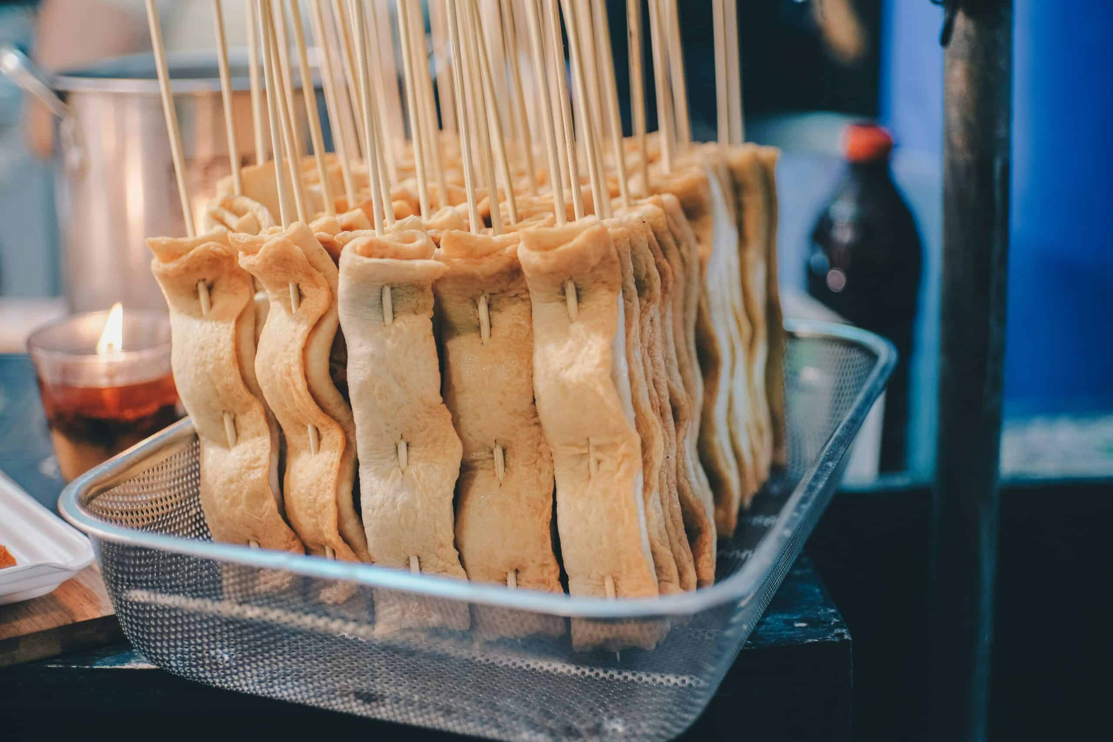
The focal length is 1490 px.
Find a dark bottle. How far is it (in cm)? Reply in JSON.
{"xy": [871, 267], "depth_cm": 106.7}
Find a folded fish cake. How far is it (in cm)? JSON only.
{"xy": [589, 415], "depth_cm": 60.9}
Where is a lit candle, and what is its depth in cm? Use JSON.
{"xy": [104, 384], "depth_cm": 79.8}
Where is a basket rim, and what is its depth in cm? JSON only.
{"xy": [499, 593], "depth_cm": 54.4}
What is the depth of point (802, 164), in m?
1.466
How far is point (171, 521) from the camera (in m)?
0.693
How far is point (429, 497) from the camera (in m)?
0.634
